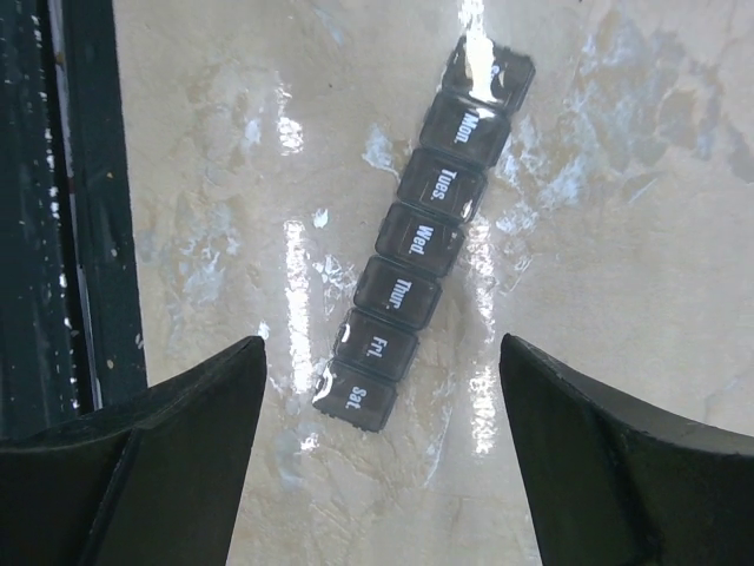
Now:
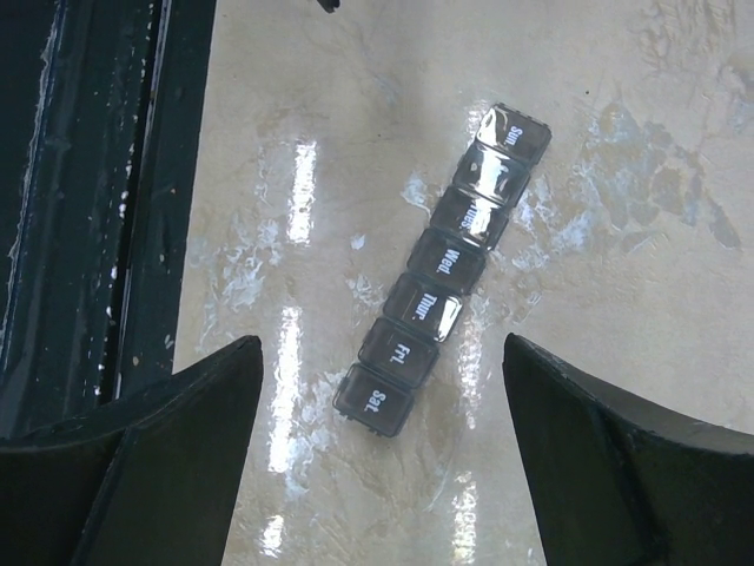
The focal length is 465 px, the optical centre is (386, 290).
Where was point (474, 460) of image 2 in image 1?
[466, 437]
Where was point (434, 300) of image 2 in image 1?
[408, 285]
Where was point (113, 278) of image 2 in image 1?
[64, 287]
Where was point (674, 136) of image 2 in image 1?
[689, 46]
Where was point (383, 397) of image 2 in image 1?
[364, 393]
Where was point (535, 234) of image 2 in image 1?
[521, 189]
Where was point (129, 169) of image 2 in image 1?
[51, 160]
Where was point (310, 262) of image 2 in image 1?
[271, 247]
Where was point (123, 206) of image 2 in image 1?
[55, 205]
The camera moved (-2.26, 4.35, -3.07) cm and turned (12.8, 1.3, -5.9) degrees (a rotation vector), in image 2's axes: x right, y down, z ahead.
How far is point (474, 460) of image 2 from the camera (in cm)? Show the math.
In image 1: (466, 437)
Lens distortion: small
With the camera's turn undone = (466, 437) rotated by (-12.8, -1.3, 5.9) degrees = (440, 569)
Parallax in y = 569 - 460 = 109 px
Pixels from centre = 569 - 290 = 279 px
Depth = (focal length * move down - pixels from centre * move ahead) / parallax = (465 * 4.35 - 279 * (-3.07)) / 109 = (2022.75 - (-856.53)) / 109 = 2879.28 / 109 = 26.4 cm
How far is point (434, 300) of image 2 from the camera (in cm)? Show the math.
In image 1: (408, 285)
Lens distortion: small
With the camera's turn undone = (408, 285) rotated by (-12.8, -1.3, 5.9) degrees = (393, 392)
Parallax in y = 392 - 300 = 92 px
Pixels from centre = 392 - 290 = 102 px
Depth = (focal length * move down - pixels from centre * move ahead) / parallax = (465 * 4.35 - 102 * (-3.07)) / 92 = (2022.75 - (-313.14)) / 92 = 2335.89 / 92 = 25.4 cm
